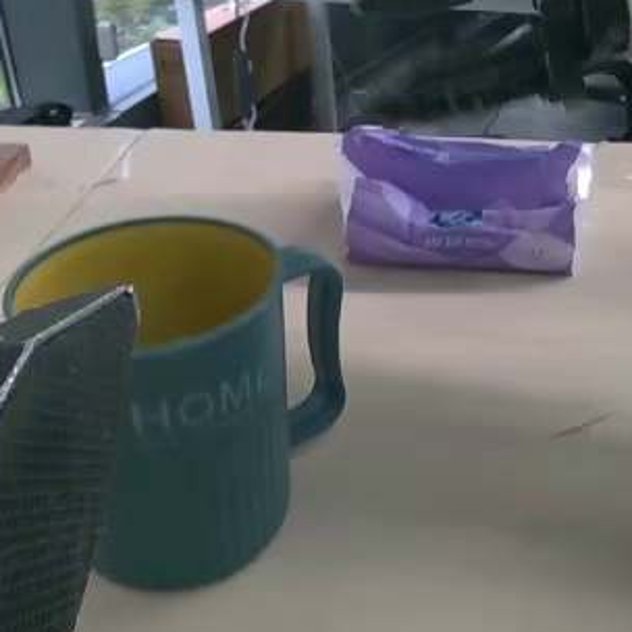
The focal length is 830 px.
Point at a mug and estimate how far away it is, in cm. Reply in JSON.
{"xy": [183, 383], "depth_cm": 21.5}
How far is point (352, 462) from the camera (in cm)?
29.2
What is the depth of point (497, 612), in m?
0.238
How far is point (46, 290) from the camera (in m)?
0.252
